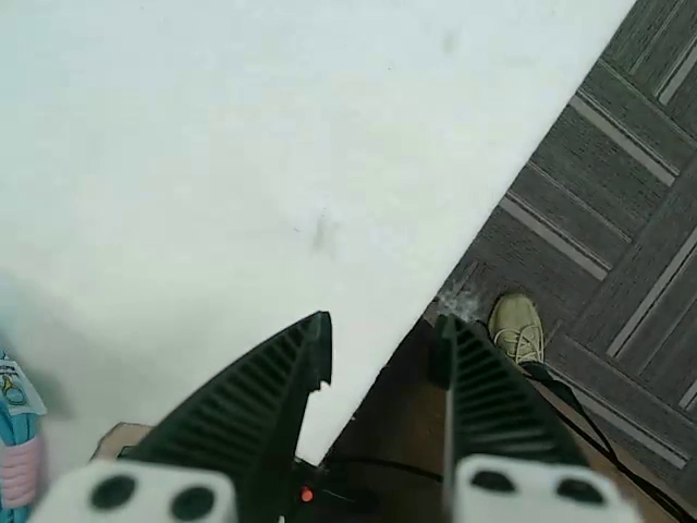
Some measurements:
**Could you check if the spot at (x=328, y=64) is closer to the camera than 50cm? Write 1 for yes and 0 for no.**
1

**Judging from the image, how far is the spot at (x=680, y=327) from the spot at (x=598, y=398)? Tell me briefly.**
Straight line: 25cm.

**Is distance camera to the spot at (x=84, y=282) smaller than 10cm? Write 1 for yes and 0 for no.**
0

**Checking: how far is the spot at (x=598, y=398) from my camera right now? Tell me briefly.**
Roughly 115cm.

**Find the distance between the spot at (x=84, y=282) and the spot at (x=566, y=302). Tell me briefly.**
Roughly 105cm.

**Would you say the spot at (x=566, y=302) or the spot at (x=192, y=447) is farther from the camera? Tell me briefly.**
The spot at (x=566, y=302), by depth.

